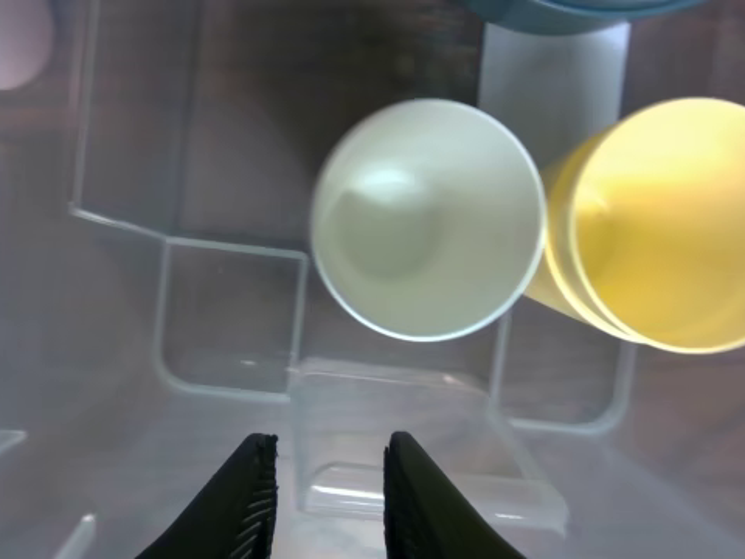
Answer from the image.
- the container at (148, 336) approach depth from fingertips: 14.3 cm
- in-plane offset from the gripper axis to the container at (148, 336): left by 8.6 cm / down by 6.3 cm
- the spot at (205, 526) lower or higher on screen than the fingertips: lower
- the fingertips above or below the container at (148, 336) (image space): below
